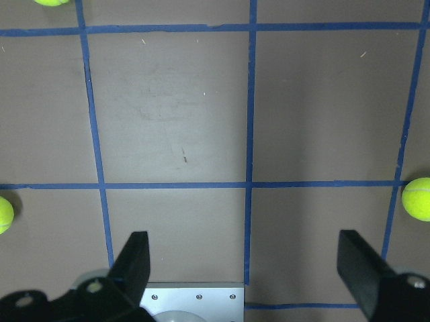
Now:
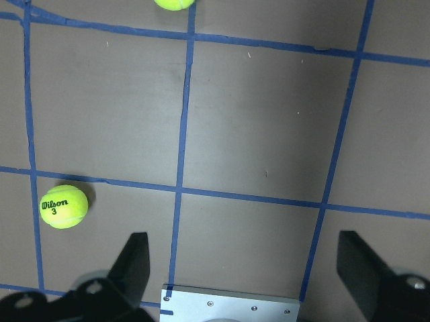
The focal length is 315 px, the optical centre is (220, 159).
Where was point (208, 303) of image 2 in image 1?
[153, 297]
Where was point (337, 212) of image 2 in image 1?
[263, 189]
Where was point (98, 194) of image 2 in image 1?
[24, 200]
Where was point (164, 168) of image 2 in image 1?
[83, 166]
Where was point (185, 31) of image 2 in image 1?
[76, 25]
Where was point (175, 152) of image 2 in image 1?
[90, 149]
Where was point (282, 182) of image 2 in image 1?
[203, 165]
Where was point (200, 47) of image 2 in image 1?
[94, 39]
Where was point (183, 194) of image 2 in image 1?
[107, 190]
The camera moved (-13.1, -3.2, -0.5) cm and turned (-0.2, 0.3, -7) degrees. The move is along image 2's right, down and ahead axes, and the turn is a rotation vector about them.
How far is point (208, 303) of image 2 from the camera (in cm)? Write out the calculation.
Match in image 1: (153, 297)
Lens distortion: small
With the camera's turn undone = (153, 297) rotated by (0.2, -0.3, 7) degrees = (135, 287)
Disparity in x = 135 - 208 = -73 px
Pixels from centre = 135 - 220 = -85 px
Depth = (focal length * move right - pixels from centre * move ahead) / disparity = (315 * (-13.1) - (-85) * (-0.5)) / (-73) = (-4126.5 - 42.5) / (-73) = -4169 / (-73) = 57.1 cm
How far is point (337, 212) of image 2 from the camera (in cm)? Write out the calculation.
Match in image 1: (263, 189)
Lens distortion: small
With the camera's turn undone = (263, 189) rotated by (0.2, -0.3, 7) degrees = (257, 193)
Disparity in x = 257 - 337 = -80 px
Pixels from centre = 257 - 220 = 37 px
Depth = (focal length * move right - pixels from centre * move ahead) / disparity = (315 * (-13.1) - 37 * (-0.5)) / (-80) = (-4126.5 - (-18.5)) / (-80) = -4108 / (-80) = 51.4 cm
